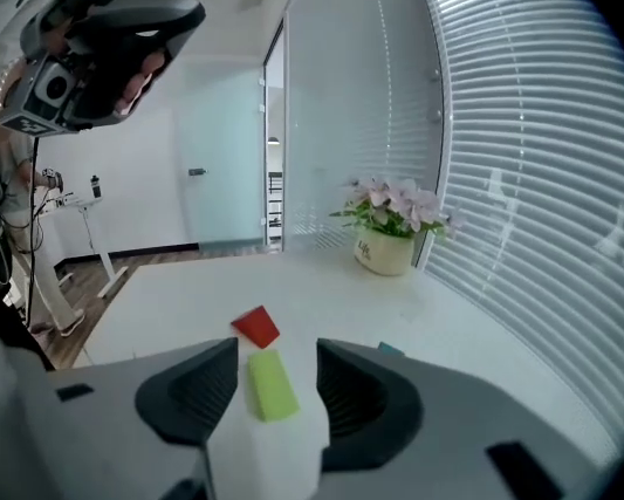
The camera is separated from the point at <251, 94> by 1.6 m.
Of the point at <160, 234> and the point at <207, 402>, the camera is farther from the point at <160, 234>.
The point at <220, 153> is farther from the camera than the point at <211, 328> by 1.5 m.
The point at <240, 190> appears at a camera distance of 2.0 m.
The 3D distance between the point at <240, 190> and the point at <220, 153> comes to 0.5 m.
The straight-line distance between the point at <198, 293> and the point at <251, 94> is 2.4 m.
